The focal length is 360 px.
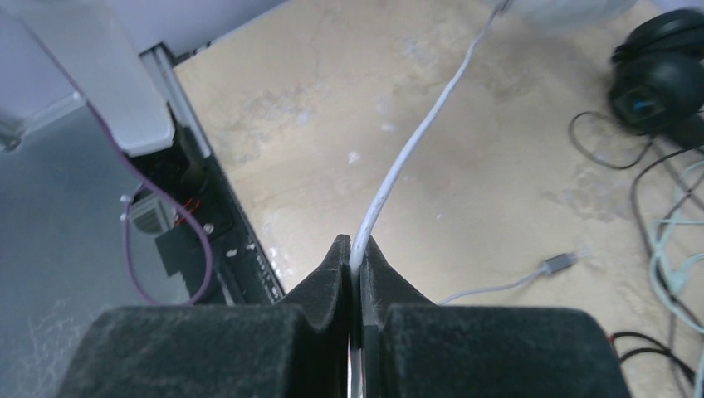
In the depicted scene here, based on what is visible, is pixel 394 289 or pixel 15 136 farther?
pixel 15 136

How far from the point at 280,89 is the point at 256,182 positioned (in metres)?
0.165

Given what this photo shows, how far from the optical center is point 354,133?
1.808 ft

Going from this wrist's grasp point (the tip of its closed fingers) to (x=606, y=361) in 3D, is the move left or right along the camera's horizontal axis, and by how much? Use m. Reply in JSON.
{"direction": "right", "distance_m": 0.023}

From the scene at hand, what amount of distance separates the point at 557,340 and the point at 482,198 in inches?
19.13

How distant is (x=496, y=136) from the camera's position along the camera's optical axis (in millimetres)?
520

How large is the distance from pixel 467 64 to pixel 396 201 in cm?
24.5

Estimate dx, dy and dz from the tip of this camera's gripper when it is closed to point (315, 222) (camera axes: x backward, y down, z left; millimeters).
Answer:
(-364, 10, 61)

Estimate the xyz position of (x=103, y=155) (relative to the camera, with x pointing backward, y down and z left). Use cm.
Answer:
(-58.9, -8.2, 42.2)

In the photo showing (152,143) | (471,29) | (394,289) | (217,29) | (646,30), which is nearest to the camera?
(394,289)

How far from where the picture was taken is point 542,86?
53.5cm

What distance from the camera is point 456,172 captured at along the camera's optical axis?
1.672 ft

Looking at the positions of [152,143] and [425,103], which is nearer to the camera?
[152,143]

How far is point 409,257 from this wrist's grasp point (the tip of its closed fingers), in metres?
0.343

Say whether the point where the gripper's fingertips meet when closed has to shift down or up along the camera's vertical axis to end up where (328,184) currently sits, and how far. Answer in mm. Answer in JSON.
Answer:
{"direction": "up", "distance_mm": 45}

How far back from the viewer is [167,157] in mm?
420

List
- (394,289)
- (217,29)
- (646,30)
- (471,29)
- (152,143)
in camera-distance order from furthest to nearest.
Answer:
1. (217,29)
2. (471,29)
3. (646,30)
4. (152,143)
5. (394,289)

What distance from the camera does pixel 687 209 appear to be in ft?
1.487

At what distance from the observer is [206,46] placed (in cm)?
66.9

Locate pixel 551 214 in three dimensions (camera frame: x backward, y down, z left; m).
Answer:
(-0.475, 0.012, -0.255)

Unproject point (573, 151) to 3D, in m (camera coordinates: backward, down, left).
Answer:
(-0.498, -0.075, -0.298)

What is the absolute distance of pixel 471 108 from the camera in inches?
21.23

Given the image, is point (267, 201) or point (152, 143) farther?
point (267, 201)

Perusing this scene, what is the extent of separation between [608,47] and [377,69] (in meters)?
0.352

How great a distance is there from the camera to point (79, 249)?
0.538 meters

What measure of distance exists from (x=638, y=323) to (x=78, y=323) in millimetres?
731

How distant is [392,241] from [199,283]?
0.895 ft
